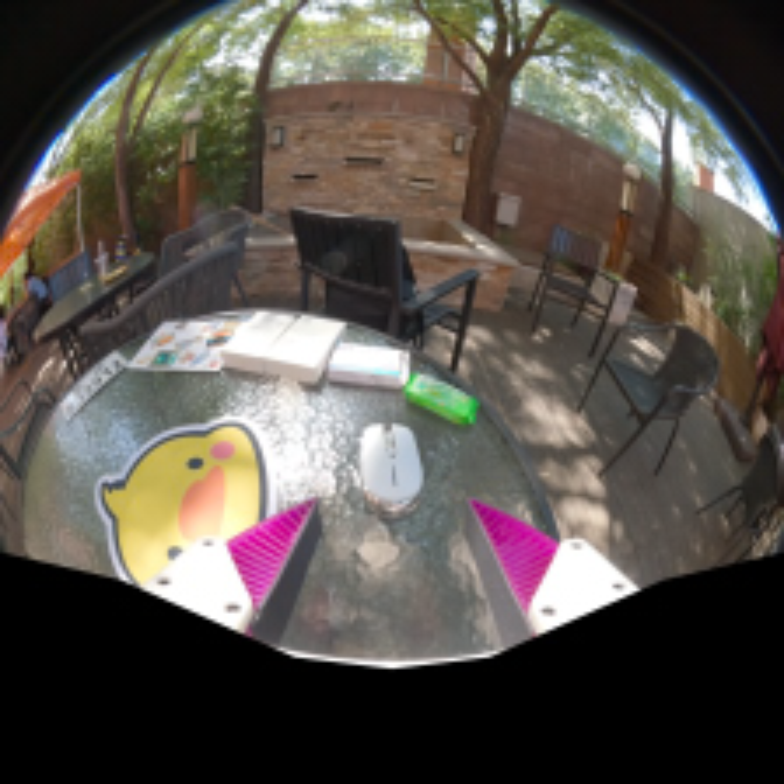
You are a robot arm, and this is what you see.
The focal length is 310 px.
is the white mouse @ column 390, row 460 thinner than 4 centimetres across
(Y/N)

N

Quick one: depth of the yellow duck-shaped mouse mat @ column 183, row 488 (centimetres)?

24.5

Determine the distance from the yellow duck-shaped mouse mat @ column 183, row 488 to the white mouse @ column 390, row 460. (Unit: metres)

0.216

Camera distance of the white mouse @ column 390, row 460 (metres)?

0.284

